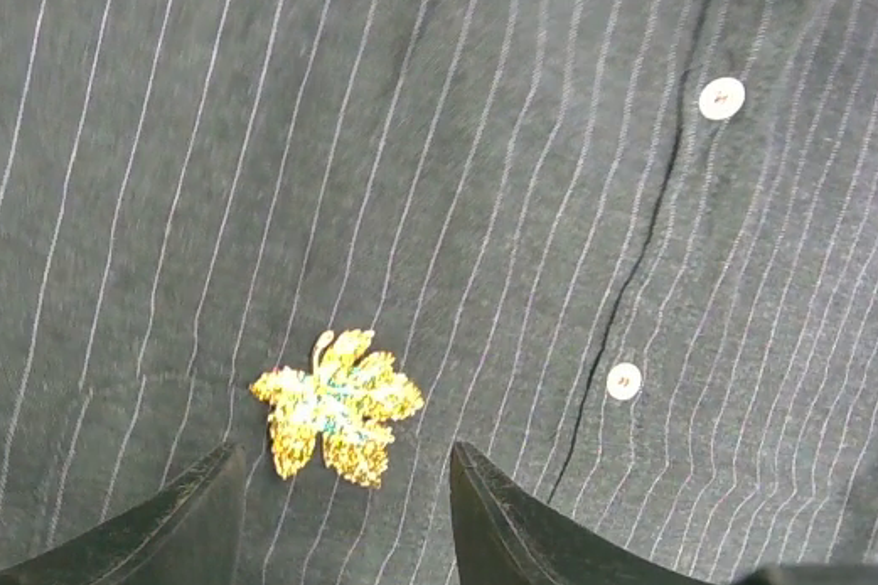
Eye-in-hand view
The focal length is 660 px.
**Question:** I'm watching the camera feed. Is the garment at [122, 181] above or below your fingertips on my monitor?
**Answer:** above

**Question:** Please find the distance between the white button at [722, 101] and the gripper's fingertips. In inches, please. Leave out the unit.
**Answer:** 6.3

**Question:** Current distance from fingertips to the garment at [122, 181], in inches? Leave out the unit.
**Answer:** 3.2

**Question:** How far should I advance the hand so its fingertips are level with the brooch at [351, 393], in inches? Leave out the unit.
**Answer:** 1.2

